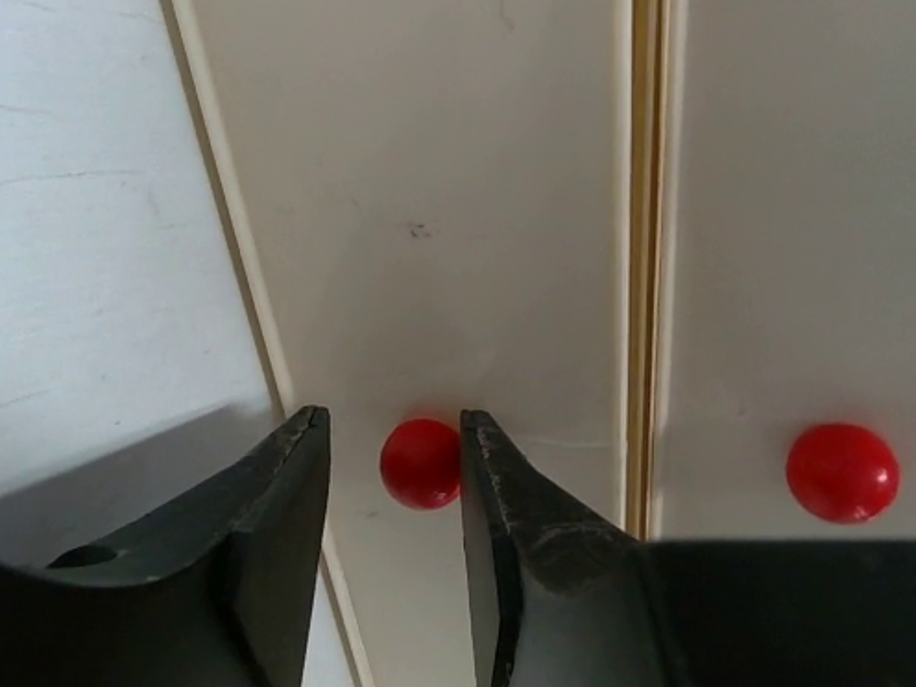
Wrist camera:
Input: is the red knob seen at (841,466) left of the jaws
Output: no
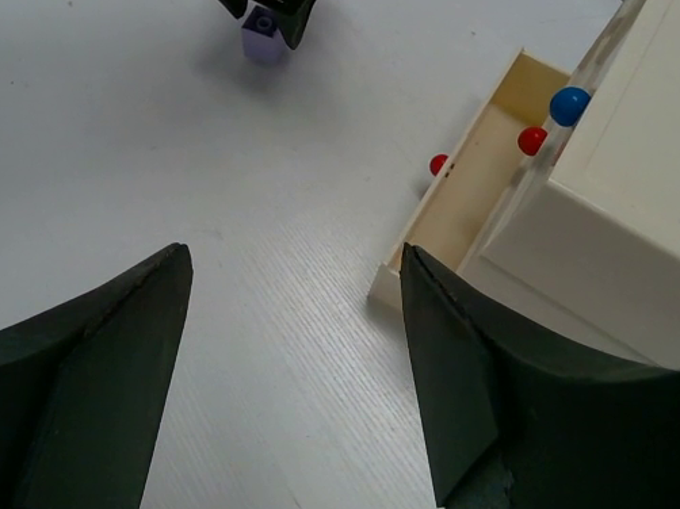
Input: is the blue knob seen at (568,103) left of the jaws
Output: no
